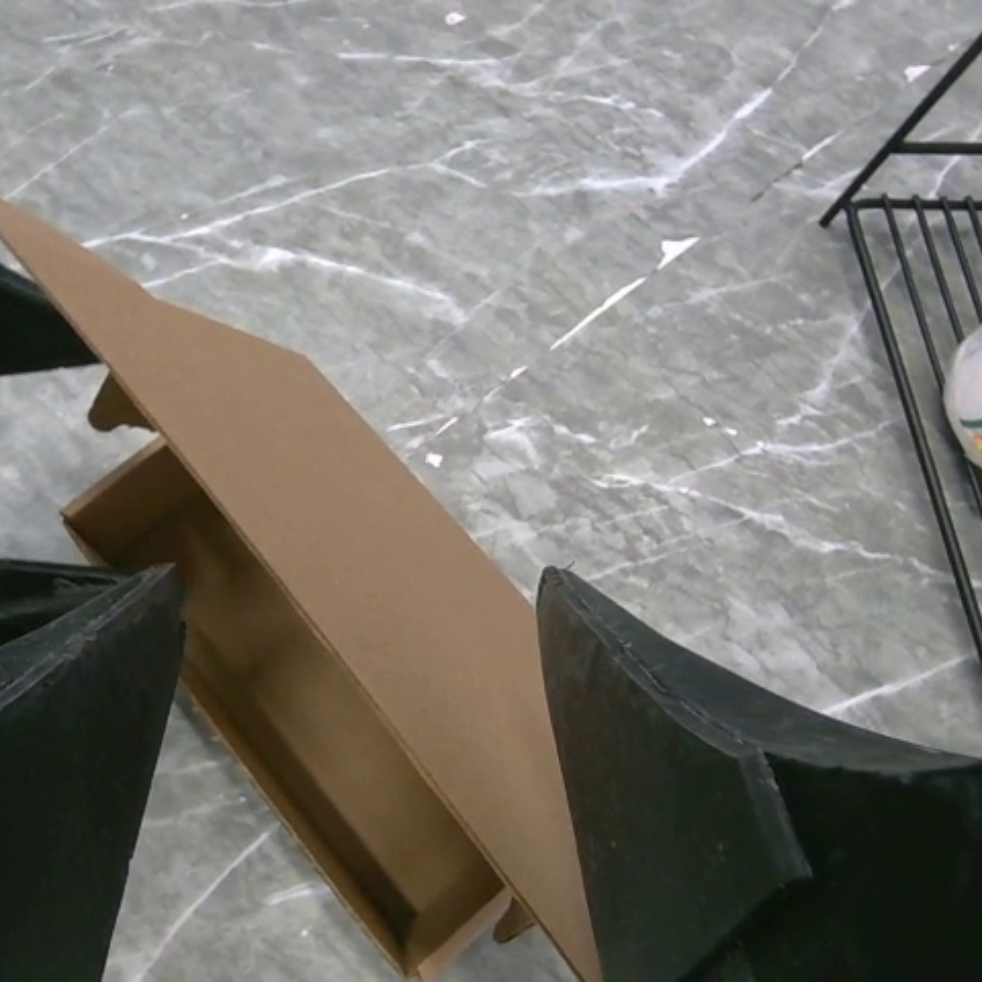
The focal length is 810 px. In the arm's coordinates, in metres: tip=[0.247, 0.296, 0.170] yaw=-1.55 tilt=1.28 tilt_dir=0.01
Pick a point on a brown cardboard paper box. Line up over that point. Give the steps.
Brown cardboard paper box: pixel (363, 659)
Going straight down, the gripper lands at: (356, 595)
Error right in the image ≈ 0.001 m
Error up in the image ≈ -0.014 m
Image right, in the arm's axes = (cos(yaw), sin(yaw)) = (cos(-1.55), sin(-1.55)) = (0.021, -1.000)
Image up, in the arm's axes = (-sin(yaw), cos(yaw)) = (1.000, 0.021)
Move = error right × image right + error up × image up = 0.001 × (0.021, -1.000) + (-0.014) × (1.000, 0.021) = (-0.014, -0.001) m
Target = tip + move = (0.247, 0.296) + (-0.014, -0.001) = (0.233, 0.295) m
Distance to move = √((-0.014)² + (-0.001)²) = 0.014 m
Lined up before the move (within 0.02 m)? 0.014 < 0.02, so yes
